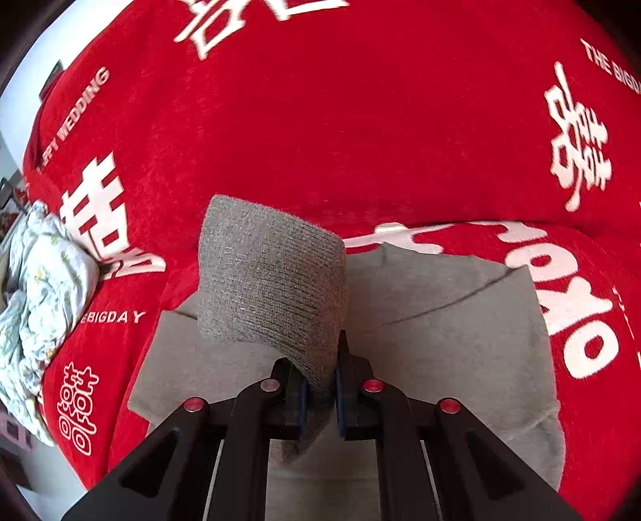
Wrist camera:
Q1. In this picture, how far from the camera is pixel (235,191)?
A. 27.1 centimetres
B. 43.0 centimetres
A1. A. 27.1 centimetres

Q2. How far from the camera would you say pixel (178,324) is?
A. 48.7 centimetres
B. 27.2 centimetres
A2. B. 27.2 centimetres

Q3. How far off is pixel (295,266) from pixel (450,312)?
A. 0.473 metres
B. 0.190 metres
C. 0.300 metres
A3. B. 0.190 metres

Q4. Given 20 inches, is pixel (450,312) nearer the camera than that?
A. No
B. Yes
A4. B. Yes

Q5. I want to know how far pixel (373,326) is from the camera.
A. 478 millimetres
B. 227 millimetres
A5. B. 227 millimetres

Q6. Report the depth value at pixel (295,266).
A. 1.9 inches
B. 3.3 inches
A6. B. 3.3 inches

